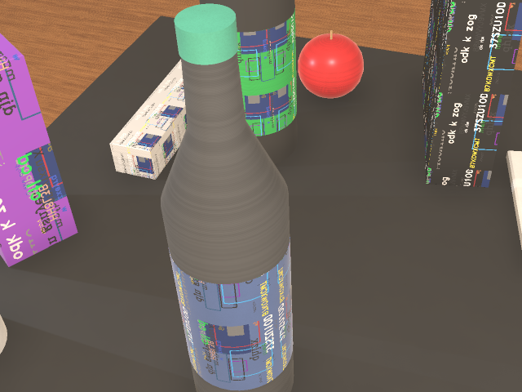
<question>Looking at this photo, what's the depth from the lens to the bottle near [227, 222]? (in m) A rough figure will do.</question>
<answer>Looks like 0.39 metres.</answer>
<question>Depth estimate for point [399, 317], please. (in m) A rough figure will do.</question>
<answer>0.58 metres from the camera.</answer>
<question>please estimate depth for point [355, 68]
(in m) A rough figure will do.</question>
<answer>Maybe 0.78 metres.</answer>
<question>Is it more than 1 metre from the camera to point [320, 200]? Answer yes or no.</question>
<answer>No.</answer>
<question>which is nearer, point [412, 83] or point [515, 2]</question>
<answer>That would be point [515, 2].</answer>
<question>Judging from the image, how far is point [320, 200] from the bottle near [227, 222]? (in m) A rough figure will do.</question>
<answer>That's roughly 0.31 metres.</answer>
